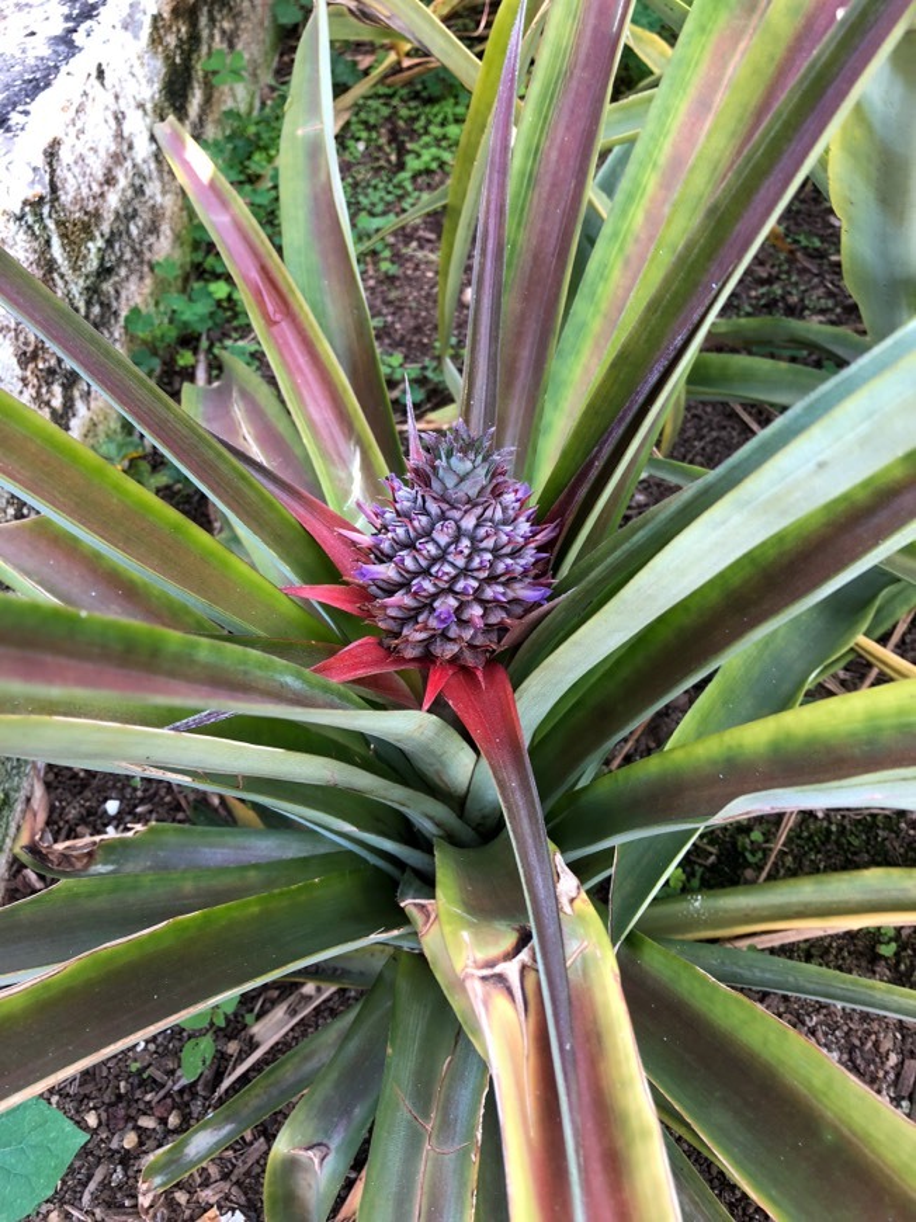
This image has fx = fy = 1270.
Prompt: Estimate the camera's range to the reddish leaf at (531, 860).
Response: Approximately 38.8 centimetres

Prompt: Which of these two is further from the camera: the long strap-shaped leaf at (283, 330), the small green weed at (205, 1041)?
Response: The small green weed

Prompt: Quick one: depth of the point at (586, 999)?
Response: Approximately 38.2 centimetres

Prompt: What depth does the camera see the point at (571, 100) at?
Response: Approximately 54.0 centimetres

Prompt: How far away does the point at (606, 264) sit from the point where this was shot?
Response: Approximately 55.9 centimetres

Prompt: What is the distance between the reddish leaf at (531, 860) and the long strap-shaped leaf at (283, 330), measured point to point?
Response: Approximately 29.3 centimetres

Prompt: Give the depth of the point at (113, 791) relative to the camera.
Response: Approximately 79.4 centimetres

